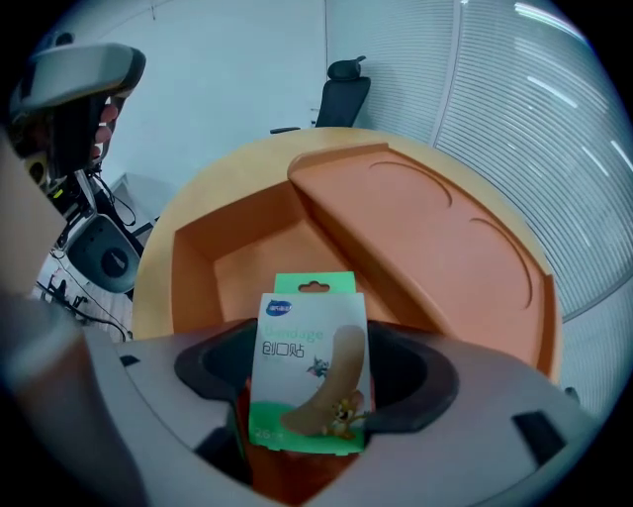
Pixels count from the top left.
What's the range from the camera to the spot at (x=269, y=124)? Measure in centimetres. 115.0 centimetres
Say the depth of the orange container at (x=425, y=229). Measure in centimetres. 9.1 centimetres
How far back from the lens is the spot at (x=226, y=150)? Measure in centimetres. 115.1 centimetres
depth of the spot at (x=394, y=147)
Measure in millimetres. 408 millimetres
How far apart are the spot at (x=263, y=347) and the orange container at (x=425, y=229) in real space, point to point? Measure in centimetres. 12.7 centimetres
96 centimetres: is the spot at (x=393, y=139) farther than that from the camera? no
